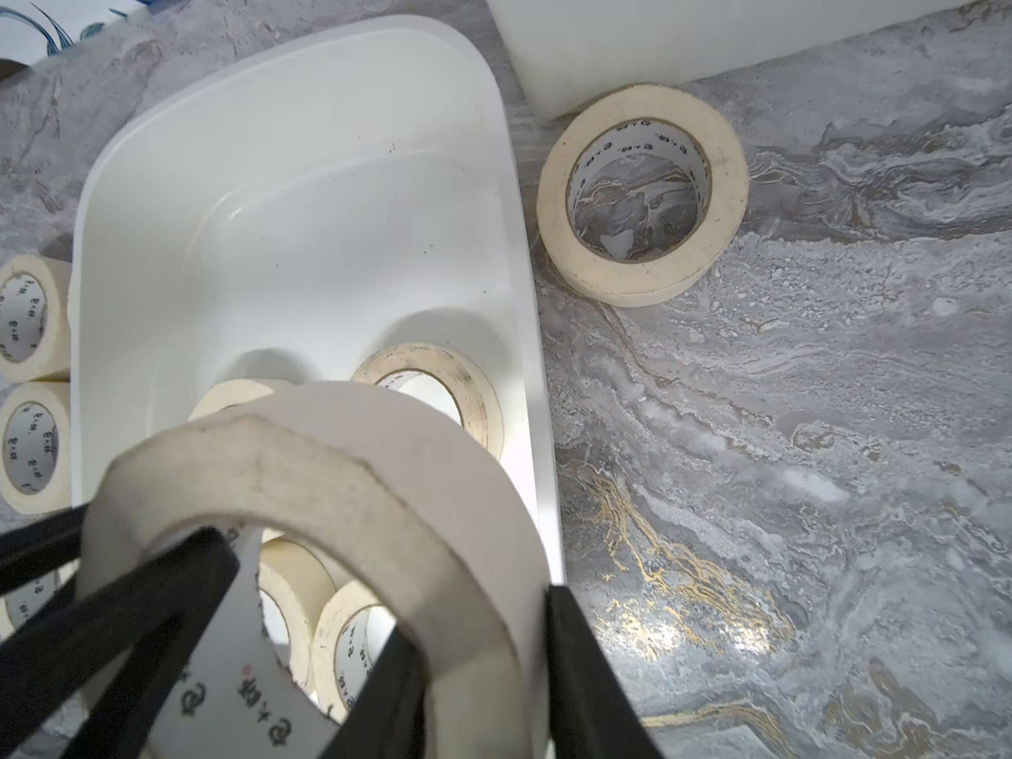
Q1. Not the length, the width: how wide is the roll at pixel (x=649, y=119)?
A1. 11.7 cm

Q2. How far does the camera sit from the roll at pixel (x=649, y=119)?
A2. 25.1 cm

